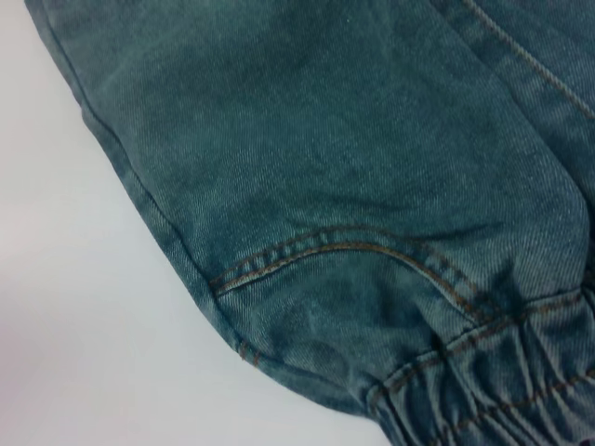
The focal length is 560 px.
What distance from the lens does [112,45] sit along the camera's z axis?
28.5 centimetres

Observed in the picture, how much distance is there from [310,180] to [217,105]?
6.0 centimetres

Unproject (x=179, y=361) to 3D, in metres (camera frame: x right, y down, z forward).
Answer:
(-0.053, 0.059, 0.243)

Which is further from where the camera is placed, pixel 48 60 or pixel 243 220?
pixel 48 60

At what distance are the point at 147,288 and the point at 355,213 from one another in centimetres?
10.1

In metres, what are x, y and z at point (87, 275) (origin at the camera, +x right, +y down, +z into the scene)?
(-0.100, 0.024, 0.264)

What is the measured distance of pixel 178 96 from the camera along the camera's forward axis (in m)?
0.26

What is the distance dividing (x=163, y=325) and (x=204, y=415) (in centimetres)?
4.3

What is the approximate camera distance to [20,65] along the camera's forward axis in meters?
0.30

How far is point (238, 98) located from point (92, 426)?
159 mm

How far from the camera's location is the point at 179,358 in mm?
244

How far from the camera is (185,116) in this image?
26.2 cm

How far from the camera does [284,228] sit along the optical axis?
9.33 inches

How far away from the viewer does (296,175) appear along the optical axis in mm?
240

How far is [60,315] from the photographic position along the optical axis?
263 millimetres
